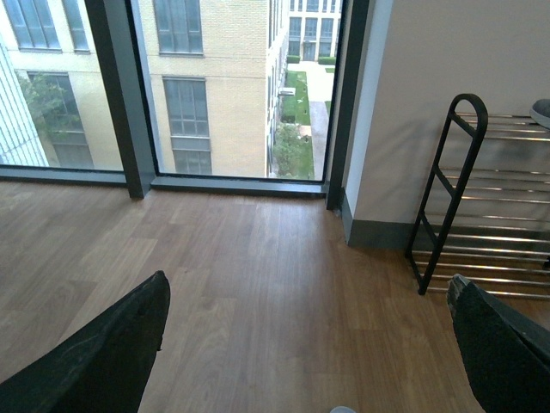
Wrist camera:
Ranking pixel (x=487, y=373) and pixel (x=381, y=260) by distance from the camera, which comes out farther? Pixel (x=381, y=260)
Who is nearer to the camera, pixel (x=427, y=359) or pixel (x=484, y=270)? Pixel (x=427, y=359)
Range to pixel (x=291, y=175)? ~52.0 inches
